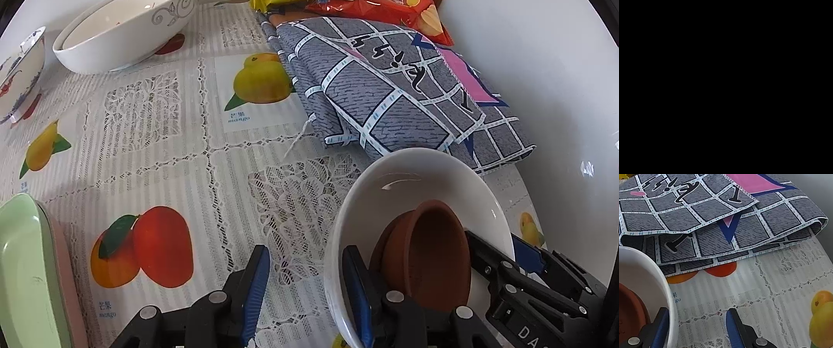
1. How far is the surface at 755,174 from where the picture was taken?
~0.20 m
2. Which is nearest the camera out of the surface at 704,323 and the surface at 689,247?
the surface at 704,323
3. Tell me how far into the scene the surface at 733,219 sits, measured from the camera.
~0.17 m
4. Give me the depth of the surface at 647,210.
~0.15 m
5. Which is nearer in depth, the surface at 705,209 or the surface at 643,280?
the surface at 643,280
